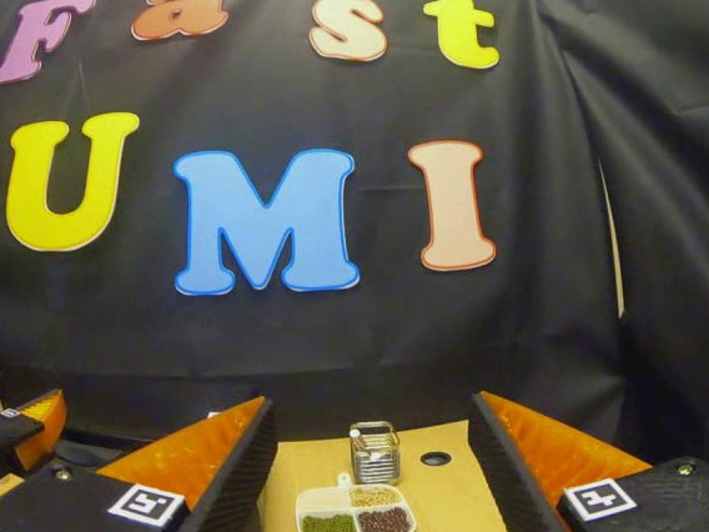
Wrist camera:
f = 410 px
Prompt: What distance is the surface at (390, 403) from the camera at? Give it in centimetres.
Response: Its depth is about 74.2 centimetres.

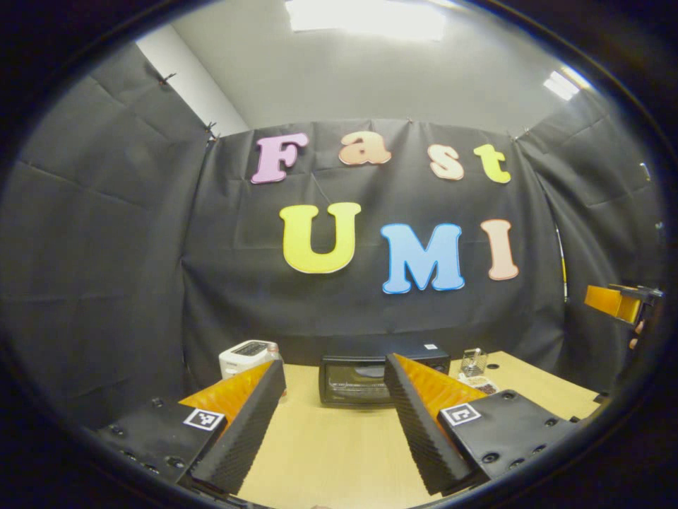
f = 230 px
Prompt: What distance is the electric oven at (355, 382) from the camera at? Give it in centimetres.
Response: Its depth is about 53.0 centimetres.

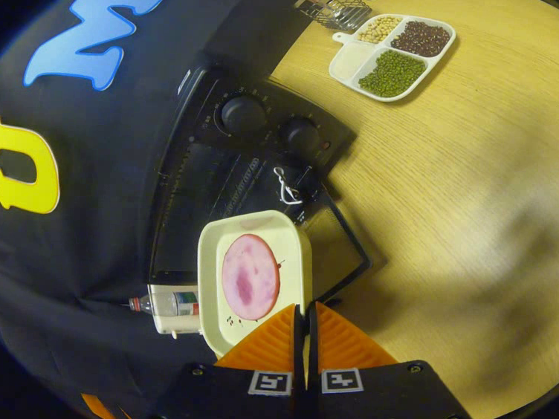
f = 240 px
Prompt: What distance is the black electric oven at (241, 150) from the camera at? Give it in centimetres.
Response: Its depth is about 21.8 centimetres.

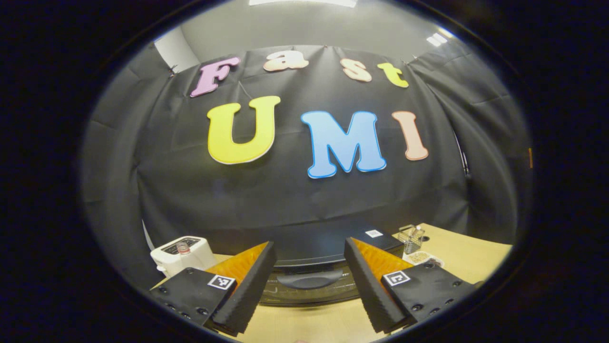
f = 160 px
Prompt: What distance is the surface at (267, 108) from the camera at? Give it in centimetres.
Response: Its depth is about 60.6 centimetres.

